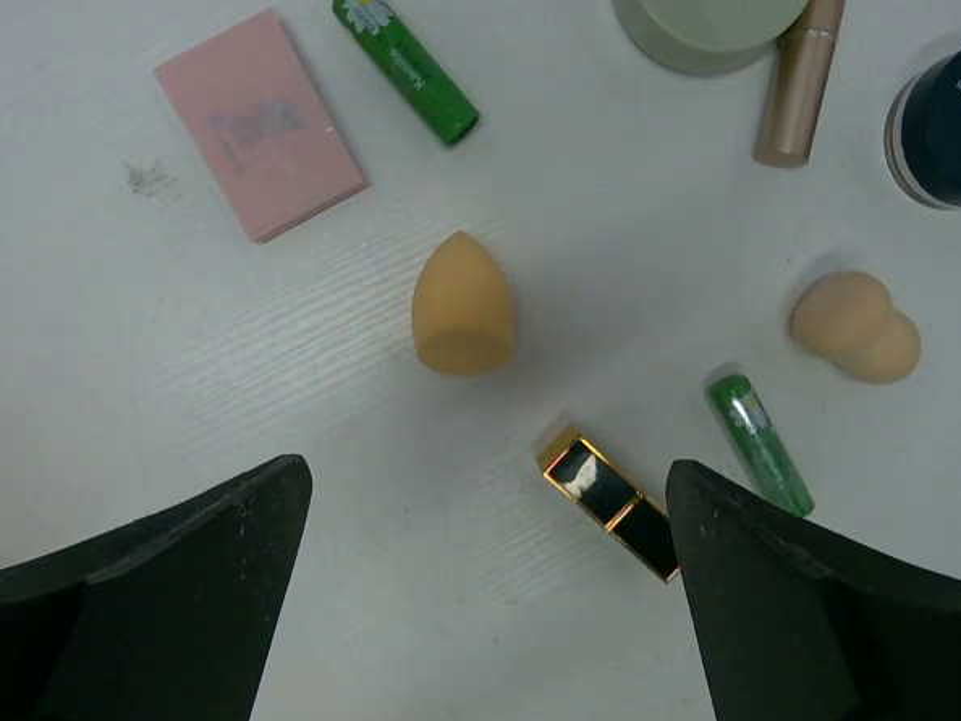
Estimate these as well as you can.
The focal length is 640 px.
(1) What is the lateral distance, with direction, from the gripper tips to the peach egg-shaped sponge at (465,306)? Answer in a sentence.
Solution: Relative to the jaws, the side-to-side position of the peach egg-shaped sponge at (465,306) is 1.3 centimeters left.
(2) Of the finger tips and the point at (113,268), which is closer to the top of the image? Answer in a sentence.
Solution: The point at (113,268) is closer to the top edge than the finger tips.
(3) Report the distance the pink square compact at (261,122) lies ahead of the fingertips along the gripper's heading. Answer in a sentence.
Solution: The fingertips would come level with the pink square compact at (261,122) after a forward move of 15.6 centimeters.
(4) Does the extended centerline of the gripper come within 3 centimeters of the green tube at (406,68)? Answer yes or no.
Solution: no
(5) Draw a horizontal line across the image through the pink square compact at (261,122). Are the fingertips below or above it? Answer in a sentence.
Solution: The fingertips appear below the pink square compact at (261,122) in the image.
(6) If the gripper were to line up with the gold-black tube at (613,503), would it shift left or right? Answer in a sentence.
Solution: Horizontally, the gold-black tube at (613,503) is offset from the gripper to the right.
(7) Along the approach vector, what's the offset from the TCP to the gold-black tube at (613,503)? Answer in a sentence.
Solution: Looking down the gripper's axis, the fingertips are behind the gold-black tube at (613,503) by 5.1 centimeters.
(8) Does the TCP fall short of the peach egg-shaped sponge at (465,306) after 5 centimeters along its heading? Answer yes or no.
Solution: yes
